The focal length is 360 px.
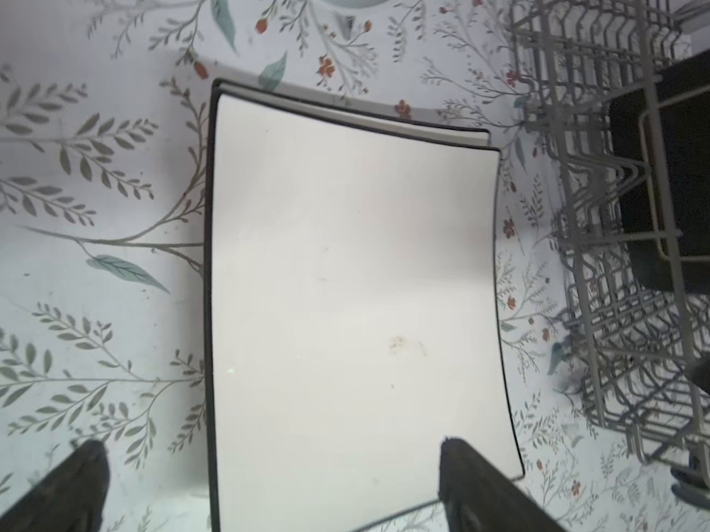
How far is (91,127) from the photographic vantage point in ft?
0.509

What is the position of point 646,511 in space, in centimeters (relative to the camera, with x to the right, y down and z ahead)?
(30.5, 24.6, 47.9)

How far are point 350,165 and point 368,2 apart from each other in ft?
0.296

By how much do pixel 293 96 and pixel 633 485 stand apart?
0.514 m

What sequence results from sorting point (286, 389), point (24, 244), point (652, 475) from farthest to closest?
point (652, 475), point (286, 389), point (24, 244)

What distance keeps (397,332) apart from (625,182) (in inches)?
12.77

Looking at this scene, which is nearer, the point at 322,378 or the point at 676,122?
the point at 322,378

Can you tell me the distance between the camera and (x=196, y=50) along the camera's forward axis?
0.189 m

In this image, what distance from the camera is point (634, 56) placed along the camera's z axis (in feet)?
1.715

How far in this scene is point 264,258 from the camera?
0.196m

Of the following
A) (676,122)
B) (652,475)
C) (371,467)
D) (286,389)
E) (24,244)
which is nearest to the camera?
(24,244)

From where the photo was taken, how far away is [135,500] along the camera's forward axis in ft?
0.230

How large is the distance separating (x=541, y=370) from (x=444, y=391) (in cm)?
14.5

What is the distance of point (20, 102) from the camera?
13.7 centimetres

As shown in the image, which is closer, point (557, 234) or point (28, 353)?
point (28, 353)

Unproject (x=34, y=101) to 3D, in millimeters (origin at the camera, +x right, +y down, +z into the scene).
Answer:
(-149, -72, 141)

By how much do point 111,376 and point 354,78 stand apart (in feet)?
0.761

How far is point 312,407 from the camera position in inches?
8.28

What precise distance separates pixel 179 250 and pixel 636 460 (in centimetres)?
52.5

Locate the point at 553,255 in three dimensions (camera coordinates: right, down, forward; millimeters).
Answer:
(183, -11, 397)

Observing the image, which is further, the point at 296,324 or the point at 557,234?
the point at 557,234

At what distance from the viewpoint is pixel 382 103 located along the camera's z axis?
0.274m

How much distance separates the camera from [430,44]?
0.307 m
